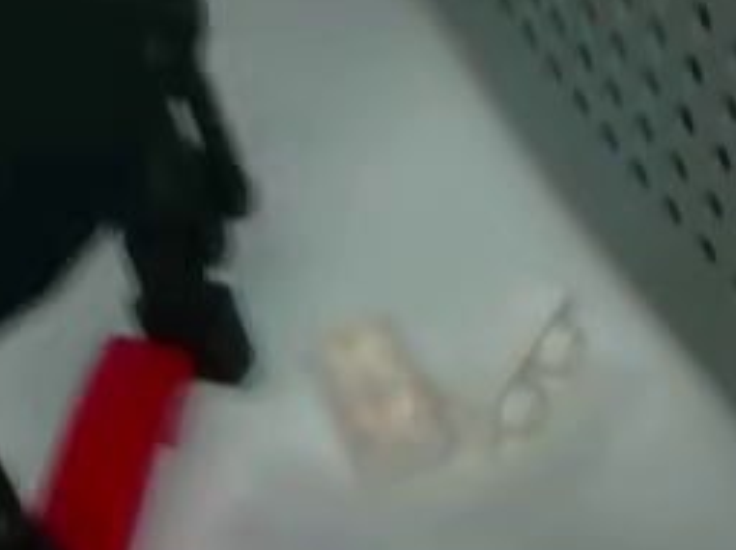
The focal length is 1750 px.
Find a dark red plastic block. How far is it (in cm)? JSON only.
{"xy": [126, 421], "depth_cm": 30.8}
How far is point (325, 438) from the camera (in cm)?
32.0
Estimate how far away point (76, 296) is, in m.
0.350
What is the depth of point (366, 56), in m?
0.383
